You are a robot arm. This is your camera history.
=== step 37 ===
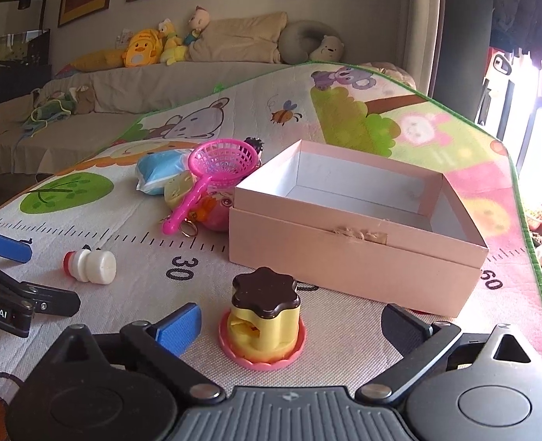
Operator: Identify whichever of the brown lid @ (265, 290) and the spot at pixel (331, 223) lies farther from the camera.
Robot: spot at pixel (331, 223)
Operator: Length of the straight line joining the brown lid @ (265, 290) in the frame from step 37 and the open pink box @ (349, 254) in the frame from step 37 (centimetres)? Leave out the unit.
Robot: 8.3
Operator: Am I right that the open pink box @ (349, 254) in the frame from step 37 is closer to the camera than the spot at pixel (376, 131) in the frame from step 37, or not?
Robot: yes
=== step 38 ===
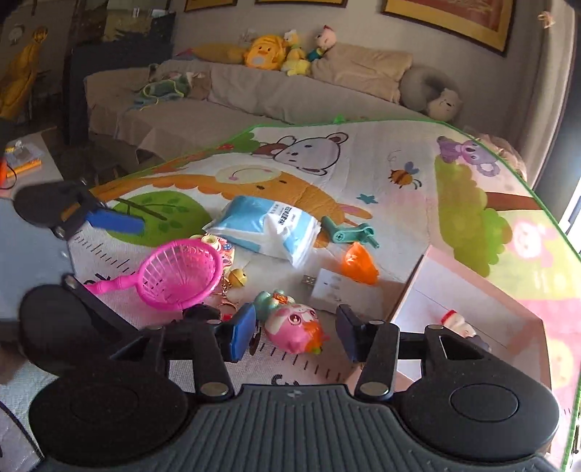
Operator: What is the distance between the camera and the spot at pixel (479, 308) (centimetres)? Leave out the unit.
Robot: 27.4
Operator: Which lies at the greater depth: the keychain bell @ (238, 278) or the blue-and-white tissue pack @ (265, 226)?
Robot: blue-and-white tissue pack
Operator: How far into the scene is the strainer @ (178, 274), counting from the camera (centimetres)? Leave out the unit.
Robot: 23.3
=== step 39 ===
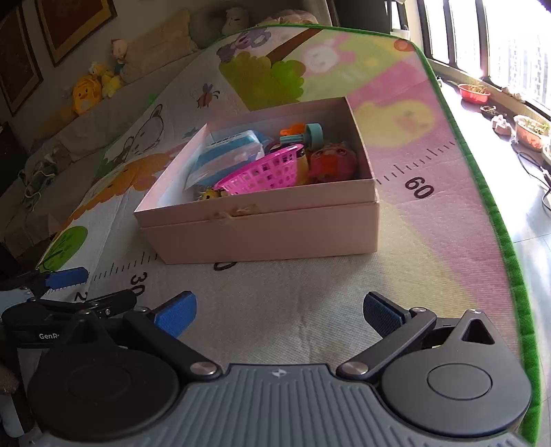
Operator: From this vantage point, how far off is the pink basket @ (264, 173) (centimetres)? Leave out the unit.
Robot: 20.3
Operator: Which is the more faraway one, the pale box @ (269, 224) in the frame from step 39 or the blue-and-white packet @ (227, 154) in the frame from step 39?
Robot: blue-and-white packet
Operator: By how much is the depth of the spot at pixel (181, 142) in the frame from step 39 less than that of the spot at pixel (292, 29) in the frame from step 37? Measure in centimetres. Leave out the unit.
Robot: 65.6
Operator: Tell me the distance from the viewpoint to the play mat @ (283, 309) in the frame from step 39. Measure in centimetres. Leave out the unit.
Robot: 18.0
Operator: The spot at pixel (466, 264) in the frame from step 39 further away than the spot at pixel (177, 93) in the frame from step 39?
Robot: no
